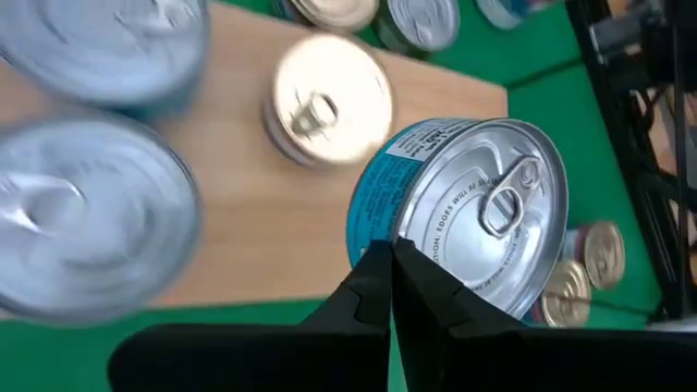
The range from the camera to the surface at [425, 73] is 0.306 metres.
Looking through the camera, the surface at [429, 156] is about 0.113 metres away.
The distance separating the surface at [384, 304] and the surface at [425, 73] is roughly 0.278 metres.
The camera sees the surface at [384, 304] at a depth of 0.068 metres.
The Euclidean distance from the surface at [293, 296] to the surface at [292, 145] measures 0.106 metres.
